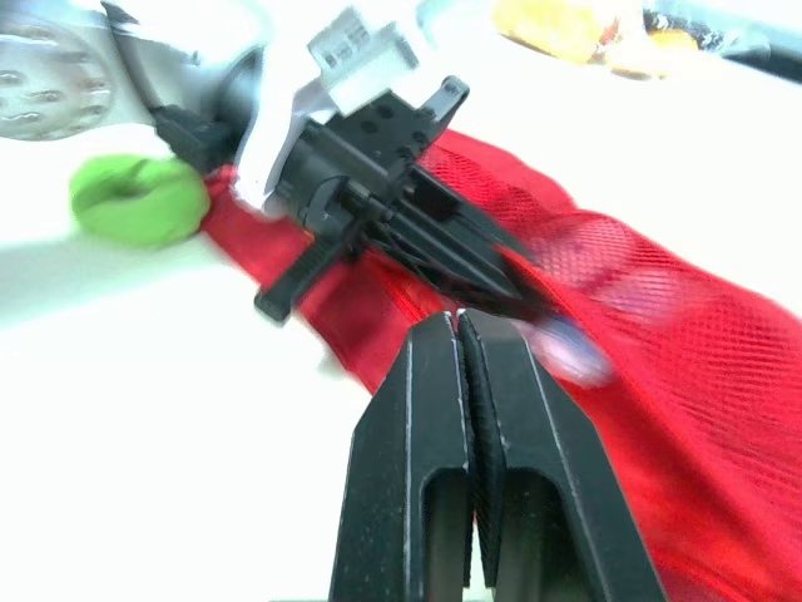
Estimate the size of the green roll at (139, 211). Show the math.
Real span ≈ 4.9 cm
Edge pixels: (139, 154), (139, 248)
Apparent span = 248 - 154 = 94 px
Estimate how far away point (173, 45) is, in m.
0.17
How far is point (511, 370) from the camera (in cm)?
7.1
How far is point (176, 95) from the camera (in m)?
0.18
